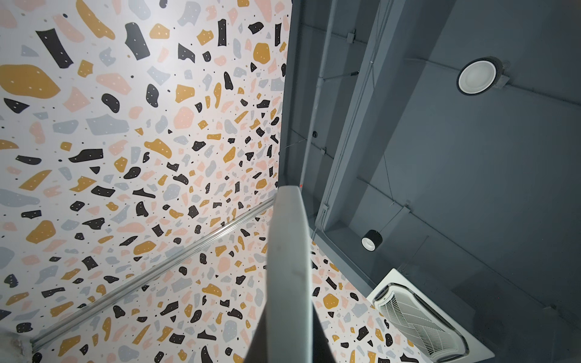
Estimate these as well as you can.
Work out how far pixel (269, 117) is from the camera's viewpoint. In millimetres, please. Roughly is fine. Answer: About 775 millimetres.
Is pixel (160, 188) out past 900 millimetres from the camera? Return a boolean. Answer: False
How far are pixel (160, 188) and pixel (269, 117) from each other? In millimetres, please. Roughly is fine. Answer: About 434 millimetres.
dist pixel (464, 160) to pixel (48, 200)? In millimetres, please. Roughly is fine. Answer: About 2867 millimetres.
Can you tell how far pixel (464, 160) is from the camera? In millimetres, please. Roughly is fine. Answer: About 2073 millimetres.
Between pixel (209, 116) and pixel (176, 246), which is further from where the shot was taken? Answer: Pixel (176, 246).
Find the depth of pixel (451, 22). In millimetres, please. Roughly is fine. Answer: About 1786 millimetres.
Any idea how far pixel (176, 246) is from pixel (209, 116)? In millimetres, please. Roughly is fine. Answer: About 499 millimetres.
